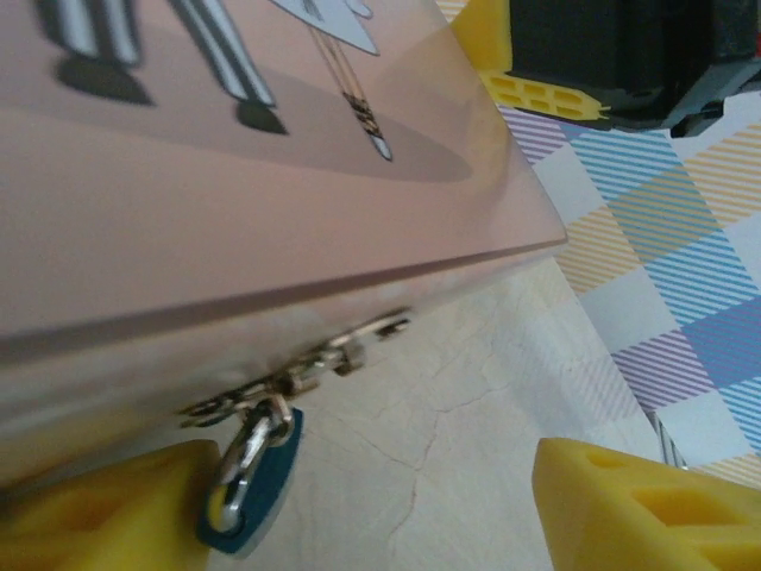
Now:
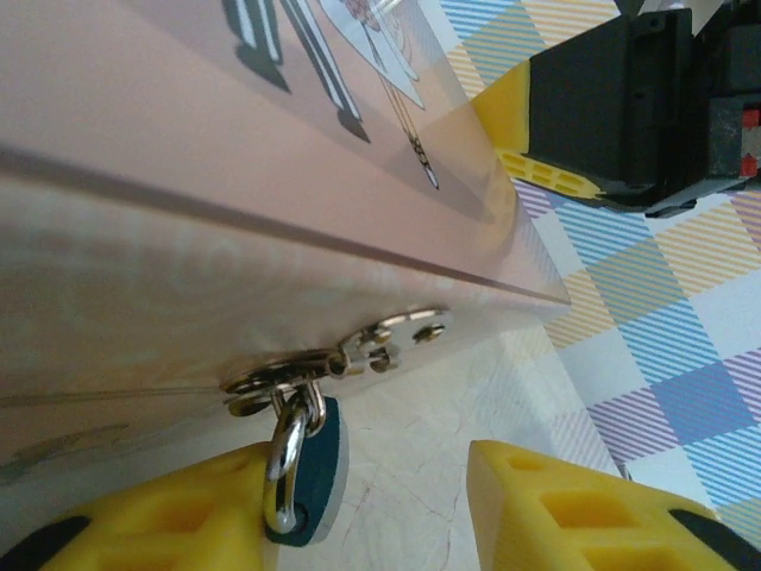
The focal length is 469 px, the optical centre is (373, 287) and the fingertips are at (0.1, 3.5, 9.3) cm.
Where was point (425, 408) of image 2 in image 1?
[394, 349]
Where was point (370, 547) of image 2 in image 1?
[298, 499]
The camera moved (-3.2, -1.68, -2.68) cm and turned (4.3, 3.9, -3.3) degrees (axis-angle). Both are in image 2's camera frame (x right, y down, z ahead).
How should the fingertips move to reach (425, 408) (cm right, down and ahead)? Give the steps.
In image 1: (394, 349)
Lens distortion: small
With the camera's turn undone = (394, 349) rotated by (-4.3, -3.9, 3.3) degrees = (357, 385)
Disparity in x = 357 - 425 = -68 px
Pixels from centre = 357 - 373 = -16 px
Depth = (focal length · move right - pixels from centre · move ahead) / disparity = (469 · (-3.2) - (-16) · (-2.68)) / (-68) = (-1500.8 - 42.88) / (-68) = -1543.68 / (-68) = 22.7 cm
Right of the camera = (x - centre x) · depth / focal length = (425 - 373) · 22.7 / 469 = 2.5 cm
Down from the camera = (y - centre y) · depth / focal length = (408 - 287) · 22.7 / 469 = 5.9 cm
From the fingertips = (right, down, depth) - fingertips = (2.5, 5.9, 22.7) - (0.1, 3.5, 9.3) = (2.4, 2.4, 13.4) cm
Between the fingers? no
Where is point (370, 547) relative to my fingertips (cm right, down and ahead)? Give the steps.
In image 1: (298, 499)
Lens distortion: small
With the camera's turn undone = (298, 499) rotated by (-4.3, -3.9, 3.3) degrees = (247, 541)
Disparity in x = 247 - 370 = -123 px
Pixels from centre = 247 - 373 = -126 px
Depth = (focal length · move right - pixels from centre · move ahead) / disparity = (469 · (-3.2) - (-126) · (-2.68)) / (-123) = (-1500.8 - 337.68) / (-123) = -1838.48 / (-123) = 14.9 cm
Right of the camera = (x - centre x) · depth / focal length = (370 - 373) · 14.9 / 469 = -0.1 cm
Down from the camera = (y - centre y) · depth / focal length = (547 - 287) · 14.9 / 469 = 8.3 cm
From the fingertips = (right, down, depth) - fingertips = (-0.1, 8.3, 14.9) - (0.1, 3.5, 9.3) = (-0.2, 4.8, 5.6) cm
Between the fingers? no
